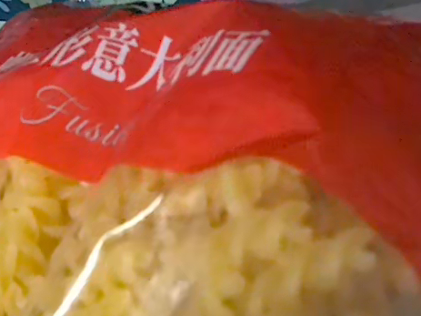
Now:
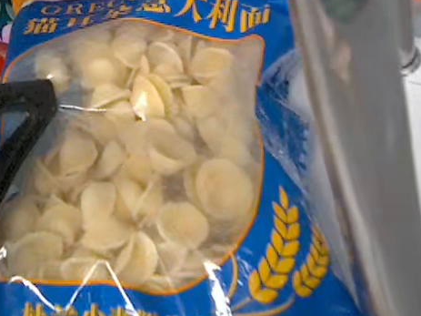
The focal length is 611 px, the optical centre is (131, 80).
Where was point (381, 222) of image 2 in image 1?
out of view
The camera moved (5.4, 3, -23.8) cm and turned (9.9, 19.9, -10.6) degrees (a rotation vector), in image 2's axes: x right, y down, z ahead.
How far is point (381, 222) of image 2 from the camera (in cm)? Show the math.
In image 1: out of view, so can't triangulate
Depth ~ 16.6 cm
